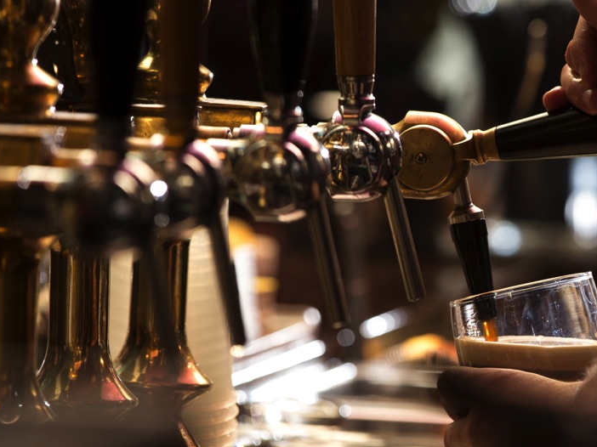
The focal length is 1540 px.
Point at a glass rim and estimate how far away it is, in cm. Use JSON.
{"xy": [523, 288], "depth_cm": 97.3}
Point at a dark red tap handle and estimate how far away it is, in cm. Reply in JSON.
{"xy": [282, 25], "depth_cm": 78.5}
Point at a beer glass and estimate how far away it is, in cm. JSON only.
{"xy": [533, 326], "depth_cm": 97.0}
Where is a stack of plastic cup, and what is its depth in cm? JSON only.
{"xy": [213, 364], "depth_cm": 99.8}
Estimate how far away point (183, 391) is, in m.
0.889
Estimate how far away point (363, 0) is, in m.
0.862
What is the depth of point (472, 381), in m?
0.918
